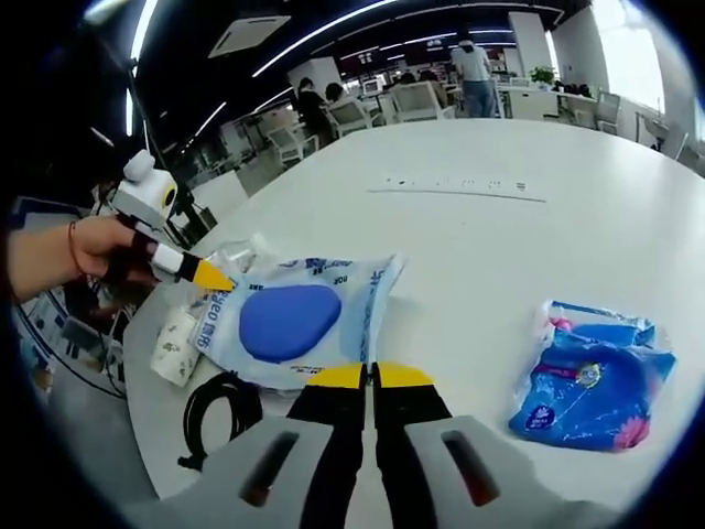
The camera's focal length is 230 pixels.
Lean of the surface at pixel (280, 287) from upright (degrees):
85
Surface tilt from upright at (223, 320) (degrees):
68
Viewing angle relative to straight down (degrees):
51
